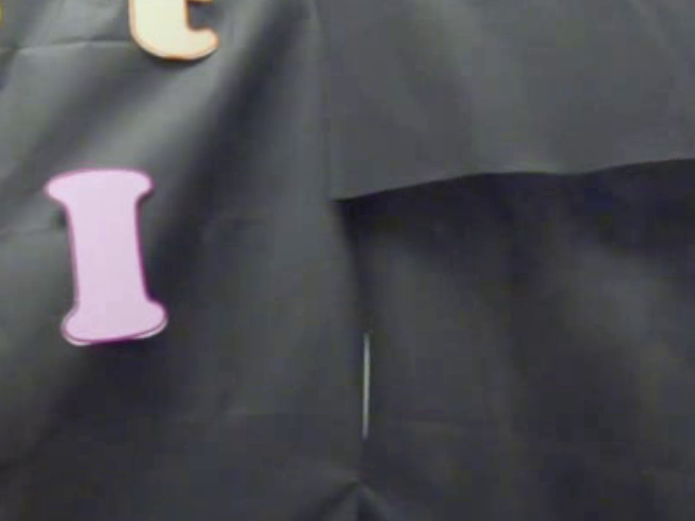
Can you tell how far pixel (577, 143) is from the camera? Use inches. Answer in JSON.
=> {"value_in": 29.3}
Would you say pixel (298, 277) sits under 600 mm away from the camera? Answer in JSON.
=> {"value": false}
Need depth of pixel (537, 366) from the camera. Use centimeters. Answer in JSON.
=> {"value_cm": 77.9}
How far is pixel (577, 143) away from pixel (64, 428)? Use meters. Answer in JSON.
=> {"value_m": 0.902}
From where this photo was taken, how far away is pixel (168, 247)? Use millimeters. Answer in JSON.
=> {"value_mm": 897}
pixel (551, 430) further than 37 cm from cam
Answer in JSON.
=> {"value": true}
